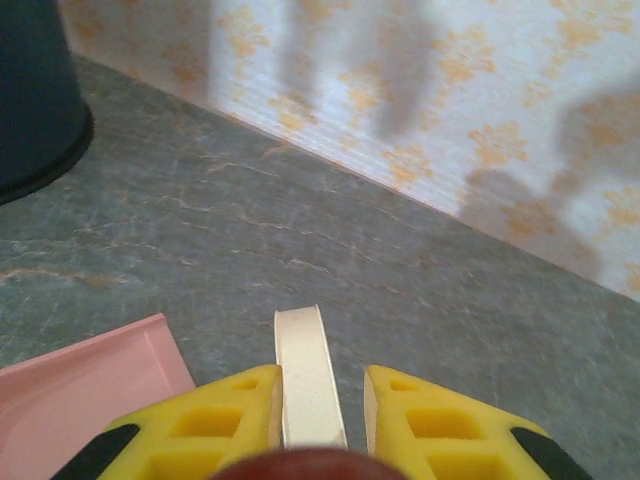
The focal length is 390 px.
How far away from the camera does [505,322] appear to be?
0.369 meters

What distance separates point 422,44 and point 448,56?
1.01 inches

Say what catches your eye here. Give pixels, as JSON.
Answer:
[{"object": "cream strip", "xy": [305, 361]}]

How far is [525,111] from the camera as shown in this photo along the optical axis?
35.3 centimetres

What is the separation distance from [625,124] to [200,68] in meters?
0.430

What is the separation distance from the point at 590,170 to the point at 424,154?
0.155 m

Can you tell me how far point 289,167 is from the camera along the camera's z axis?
1.433 feet

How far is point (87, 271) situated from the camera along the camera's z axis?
0.980 ft

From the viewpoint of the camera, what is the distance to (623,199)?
1.219 feet

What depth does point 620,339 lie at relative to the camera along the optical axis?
1.281 feet

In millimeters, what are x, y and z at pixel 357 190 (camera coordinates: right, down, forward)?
(38, -52, 440)

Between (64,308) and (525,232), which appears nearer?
(64,308)

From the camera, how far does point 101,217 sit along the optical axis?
1.095 ft

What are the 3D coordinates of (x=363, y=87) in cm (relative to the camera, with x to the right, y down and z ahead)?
(4.0, -15.1, 39.5)

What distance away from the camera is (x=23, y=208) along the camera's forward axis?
12.63 inches

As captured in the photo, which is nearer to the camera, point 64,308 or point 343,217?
point 64,308

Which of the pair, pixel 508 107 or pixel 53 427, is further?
pixel 508 107

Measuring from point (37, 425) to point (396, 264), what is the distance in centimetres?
29.7
